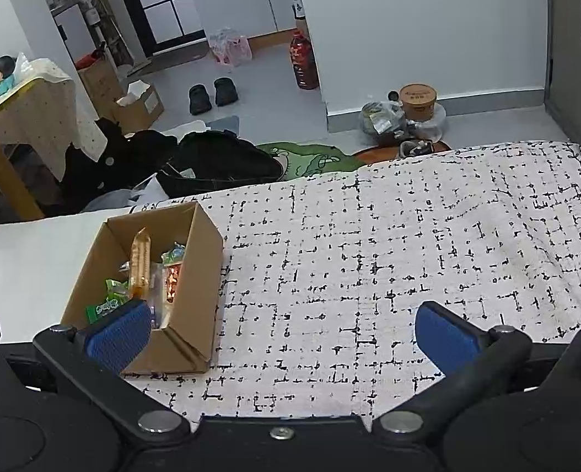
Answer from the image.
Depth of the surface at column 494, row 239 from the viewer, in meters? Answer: Maybe 0.447 m.
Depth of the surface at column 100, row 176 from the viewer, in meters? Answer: Its depth is about 1.516 m.
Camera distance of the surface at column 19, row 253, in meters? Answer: 0.709 m, roughly.
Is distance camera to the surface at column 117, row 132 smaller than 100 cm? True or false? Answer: false
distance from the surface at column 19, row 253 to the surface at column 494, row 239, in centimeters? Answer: They're about 83.6 cm apart.
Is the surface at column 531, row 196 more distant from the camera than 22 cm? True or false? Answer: true
